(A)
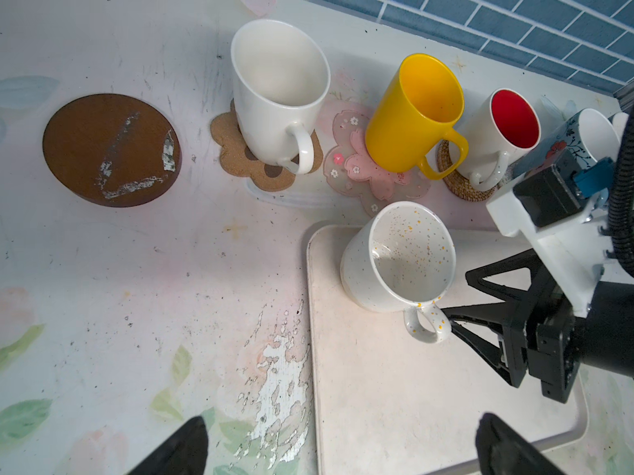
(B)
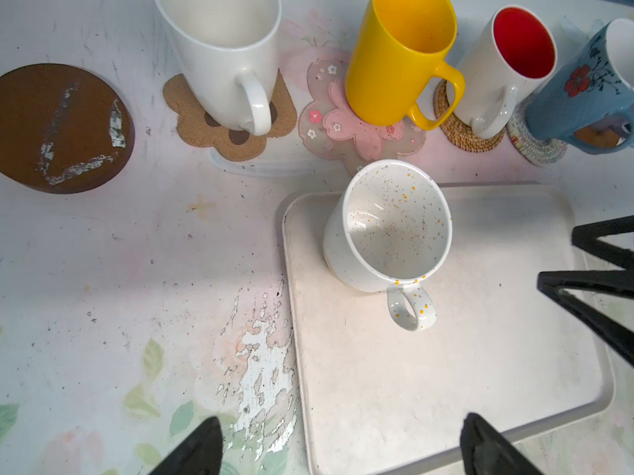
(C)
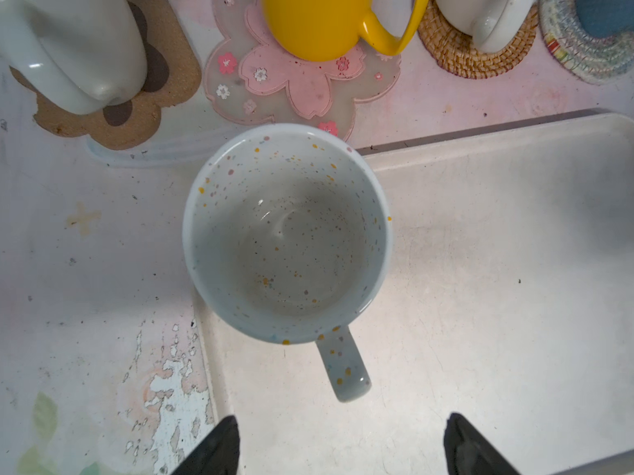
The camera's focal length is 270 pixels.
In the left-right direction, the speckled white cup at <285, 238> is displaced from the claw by 1.7 inches to the left.
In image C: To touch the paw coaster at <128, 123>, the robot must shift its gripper 6.1 inches to the left, 3.2 inches up and 6.3 inches forward.
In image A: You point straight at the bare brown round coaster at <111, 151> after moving 8.7 inches to the left and 2.2 inches up.
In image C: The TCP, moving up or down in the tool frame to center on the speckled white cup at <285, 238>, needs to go 0.3 inches up.
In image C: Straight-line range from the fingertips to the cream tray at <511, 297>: 7.5 inches.
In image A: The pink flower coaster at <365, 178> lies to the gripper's right.
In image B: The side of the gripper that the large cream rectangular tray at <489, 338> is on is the right.
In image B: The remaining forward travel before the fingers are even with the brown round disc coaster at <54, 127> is 7.6 inches.
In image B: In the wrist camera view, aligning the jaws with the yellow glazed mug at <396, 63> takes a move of 1.9 inches to the right and 4.9 inches up.
